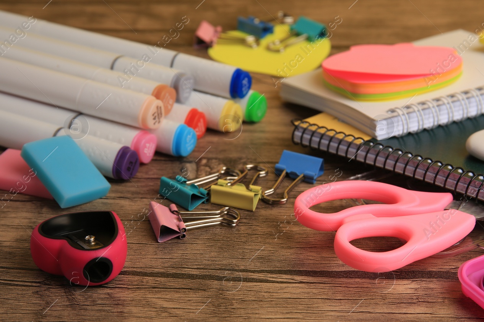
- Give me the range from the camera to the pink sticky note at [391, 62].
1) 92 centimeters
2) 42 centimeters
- 2)
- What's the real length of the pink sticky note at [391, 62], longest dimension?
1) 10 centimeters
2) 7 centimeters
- 2)
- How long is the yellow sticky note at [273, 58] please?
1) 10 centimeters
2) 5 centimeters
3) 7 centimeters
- 3)
